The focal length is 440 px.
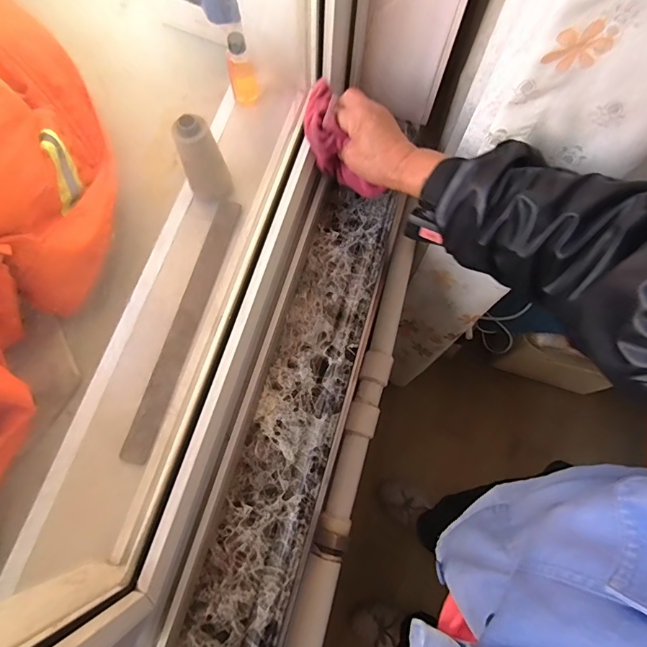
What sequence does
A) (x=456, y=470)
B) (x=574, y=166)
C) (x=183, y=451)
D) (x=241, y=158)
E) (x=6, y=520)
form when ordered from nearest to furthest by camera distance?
1. (x=183, y=451)
2. (x=574, y=166)
3. (x=6, y=520)
4. (x=241, y=158)
5. (x=456, y=470)

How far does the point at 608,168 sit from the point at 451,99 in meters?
0.266

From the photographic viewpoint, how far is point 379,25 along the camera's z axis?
0.506 metres

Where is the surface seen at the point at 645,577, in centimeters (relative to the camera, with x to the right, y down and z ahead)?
(15.3, 12.0, 20.6)

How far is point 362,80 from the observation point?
0.563m

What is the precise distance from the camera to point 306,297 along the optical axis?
1.694 feet

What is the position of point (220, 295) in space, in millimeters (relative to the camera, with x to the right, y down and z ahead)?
(-122, -33, 517)

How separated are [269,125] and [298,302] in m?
0.315

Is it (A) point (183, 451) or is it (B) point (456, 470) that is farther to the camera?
(B) point (456, 470)

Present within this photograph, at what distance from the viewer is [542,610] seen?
23.9cm

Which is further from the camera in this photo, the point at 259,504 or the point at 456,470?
the point at 456,470

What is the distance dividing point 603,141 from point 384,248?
0.246 m

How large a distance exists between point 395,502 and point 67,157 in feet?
3.574

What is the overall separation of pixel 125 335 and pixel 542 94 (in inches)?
19.53

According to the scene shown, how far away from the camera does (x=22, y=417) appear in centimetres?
45.8

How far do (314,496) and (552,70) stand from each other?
17.53 inches

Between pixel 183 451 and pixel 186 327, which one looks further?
pixel 186 327

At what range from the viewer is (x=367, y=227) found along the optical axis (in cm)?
55.3

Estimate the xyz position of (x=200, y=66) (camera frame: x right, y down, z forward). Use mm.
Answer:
(-211, -441, 747)

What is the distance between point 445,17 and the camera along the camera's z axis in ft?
1.595

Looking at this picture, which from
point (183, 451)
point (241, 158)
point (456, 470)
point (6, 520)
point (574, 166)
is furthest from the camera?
point (456, 470)

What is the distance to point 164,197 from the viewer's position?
0.661 meters

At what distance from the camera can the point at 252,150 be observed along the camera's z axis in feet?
2.244
